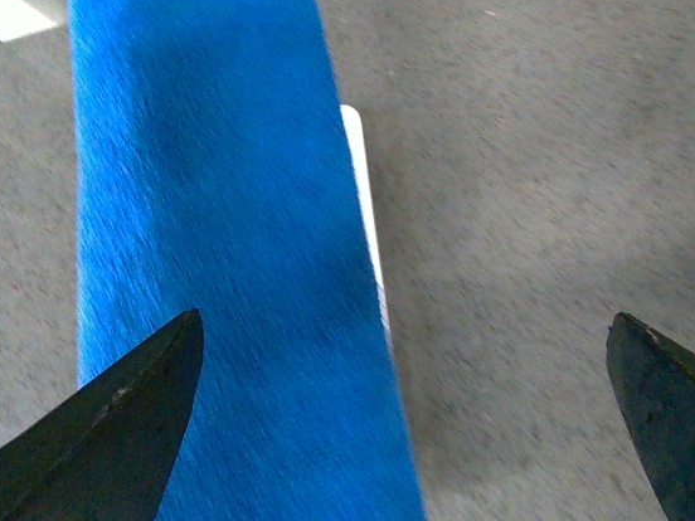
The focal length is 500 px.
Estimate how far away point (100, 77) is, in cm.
18.2
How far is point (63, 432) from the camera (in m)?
0.07
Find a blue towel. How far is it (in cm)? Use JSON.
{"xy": [220, 207], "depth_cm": 16.7}
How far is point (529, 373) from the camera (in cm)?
28.3
